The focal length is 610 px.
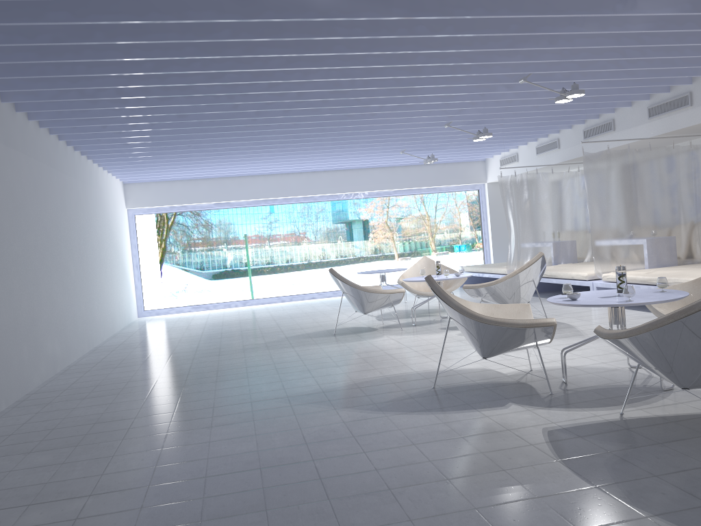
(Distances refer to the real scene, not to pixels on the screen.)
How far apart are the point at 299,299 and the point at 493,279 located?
12.3 ft

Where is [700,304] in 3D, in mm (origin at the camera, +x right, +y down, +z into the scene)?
(1468, 174, 2545)

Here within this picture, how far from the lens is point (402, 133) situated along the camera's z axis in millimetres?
8329

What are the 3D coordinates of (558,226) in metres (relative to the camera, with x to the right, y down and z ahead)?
(3.30, -0.58, 9.64)

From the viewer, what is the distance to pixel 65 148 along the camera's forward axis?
709cm

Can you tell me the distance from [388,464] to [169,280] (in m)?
10.9

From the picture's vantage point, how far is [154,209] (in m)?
11.2

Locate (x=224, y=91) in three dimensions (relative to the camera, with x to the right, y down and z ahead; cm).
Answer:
(-114, -154, 547)

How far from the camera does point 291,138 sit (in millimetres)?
8028

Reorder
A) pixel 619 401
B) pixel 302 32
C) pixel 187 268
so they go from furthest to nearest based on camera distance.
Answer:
pixel 187 268 > pixel 302 32 > pixel 619 401

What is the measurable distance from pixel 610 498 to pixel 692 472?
420 millimetres

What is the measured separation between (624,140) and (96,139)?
6.33m

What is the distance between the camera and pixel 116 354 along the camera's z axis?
6853 mm

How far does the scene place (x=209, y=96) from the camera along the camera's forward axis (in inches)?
228

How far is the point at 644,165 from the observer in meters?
7.37

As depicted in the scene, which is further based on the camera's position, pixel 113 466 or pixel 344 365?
pixel 344 365

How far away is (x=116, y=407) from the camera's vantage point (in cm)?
429

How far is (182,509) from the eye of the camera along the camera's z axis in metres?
2.45

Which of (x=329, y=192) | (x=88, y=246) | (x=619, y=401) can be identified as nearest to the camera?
(x=619, y=401)

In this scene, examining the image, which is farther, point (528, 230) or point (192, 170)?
point (192, 170)

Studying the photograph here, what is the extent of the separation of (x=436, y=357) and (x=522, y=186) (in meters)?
5.17

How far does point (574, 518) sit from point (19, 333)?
459 centimetres

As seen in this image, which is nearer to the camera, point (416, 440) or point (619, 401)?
point (416, 440)
